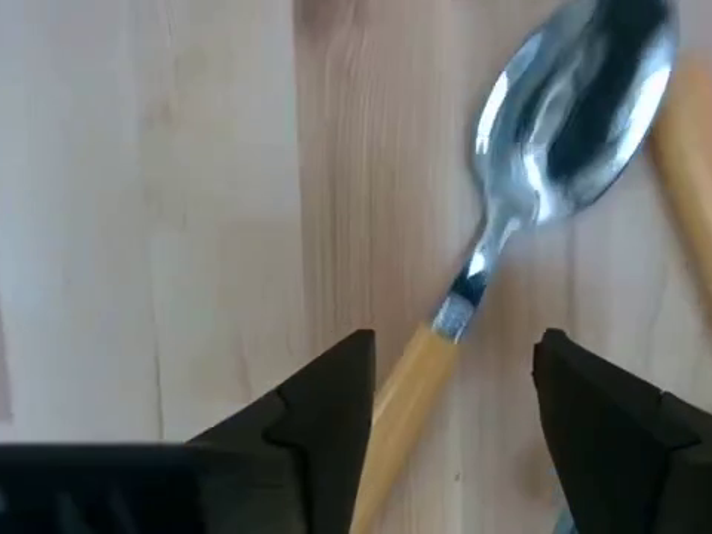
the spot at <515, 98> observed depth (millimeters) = 123
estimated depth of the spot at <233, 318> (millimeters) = 143
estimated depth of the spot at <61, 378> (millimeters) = 149
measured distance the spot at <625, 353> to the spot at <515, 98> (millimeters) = 81
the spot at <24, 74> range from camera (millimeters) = 142
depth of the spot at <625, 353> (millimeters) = 135
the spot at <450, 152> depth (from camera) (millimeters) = 134
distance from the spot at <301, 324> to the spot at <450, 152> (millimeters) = 65
